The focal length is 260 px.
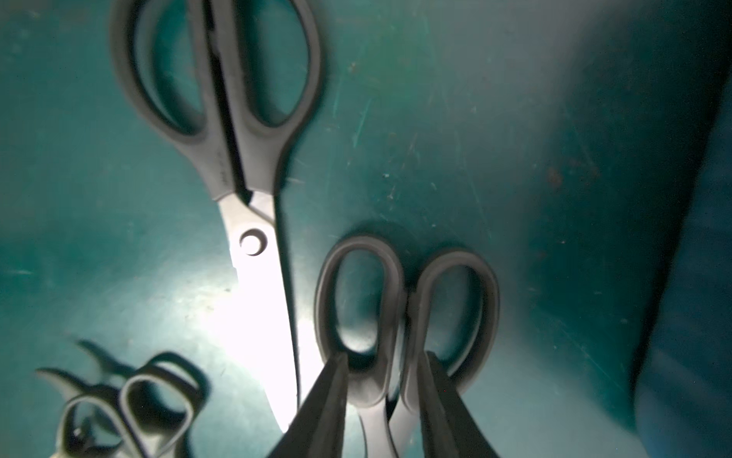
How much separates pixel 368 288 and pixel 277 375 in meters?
0.054

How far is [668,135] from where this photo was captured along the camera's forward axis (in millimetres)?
103

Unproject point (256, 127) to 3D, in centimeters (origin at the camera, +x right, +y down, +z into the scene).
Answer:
(-3.9, -3.4, 9.3)

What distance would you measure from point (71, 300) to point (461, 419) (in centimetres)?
15.5

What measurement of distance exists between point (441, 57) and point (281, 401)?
14.9cm

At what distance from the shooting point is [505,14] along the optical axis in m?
0.096

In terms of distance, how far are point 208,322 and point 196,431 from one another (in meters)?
0.050

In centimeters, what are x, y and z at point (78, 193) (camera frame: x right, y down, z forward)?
(-11.4, -1.3, 10.4)

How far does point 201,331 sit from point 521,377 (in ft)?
0.465

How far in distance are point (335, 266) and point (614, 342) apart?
0.128 metres

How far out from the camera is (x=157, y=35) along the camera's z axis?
0.095 meters

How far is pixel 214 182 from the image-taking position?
96mm

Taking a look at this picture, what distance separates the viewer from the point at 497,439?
121 mm

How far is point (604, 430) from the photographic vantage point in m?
0.121

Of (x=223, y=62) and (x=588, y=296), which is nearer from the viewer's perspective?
(x=223, y=62)

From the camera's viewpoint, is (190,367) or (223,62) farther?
(190,367)

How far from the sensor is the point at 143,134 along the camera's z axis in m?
0.101

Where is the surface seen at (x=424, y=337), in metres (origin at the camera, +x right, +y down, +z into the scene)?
(0.024, 0.041, 0.105)

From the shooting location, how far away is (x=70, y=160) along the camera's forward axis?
10.2 cm

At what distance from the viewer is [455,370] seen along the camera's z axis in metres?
0.115
